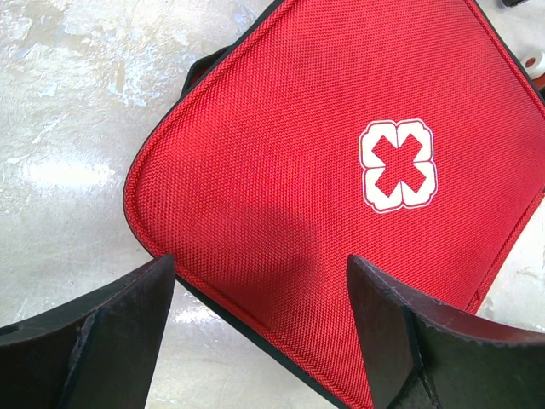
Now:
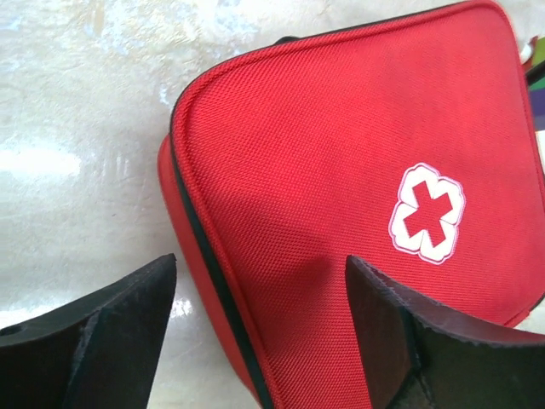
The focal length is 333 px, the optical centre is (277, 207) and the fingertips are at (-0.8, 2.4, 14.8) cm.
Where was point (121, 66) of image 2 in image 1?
[140, 116]
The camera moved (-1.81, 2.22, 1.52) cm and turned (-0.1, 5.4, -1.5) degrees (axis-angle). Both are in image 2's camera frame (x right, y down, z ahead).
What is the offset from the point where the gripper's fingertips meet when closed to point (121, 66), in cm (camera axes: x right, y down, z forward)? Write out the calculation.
Same point in image 1: (140, 116)
Lens distortion: small
With the camera's turn undone = (140, 116) rotated by (0.1, -5.4, 1.5) degrees = (104, 107)
Disparity in y = 107 - 66 = 41 px
Pixels from centre = 107 - 207 = -100 px
Depth = (focal length * move down - pixels from centre * move ahead) / disparity = (333 * 2.22 - (-100) * 1.52) / 41 = (739.26 - (-152)) / 41 = 891.26 / 41 = 21.7 cm
Right of the camera ~ -10.3 cm
Down from the camera ~ -9.3 cm
Offset = (right, down, depth) - fingertips = (-10.3, -9.3, 21.7) - (-0.8, 2.4, 14.8) = (-9.5, -11.7, 6.9) cm
Is that point where the fingertips would close? no
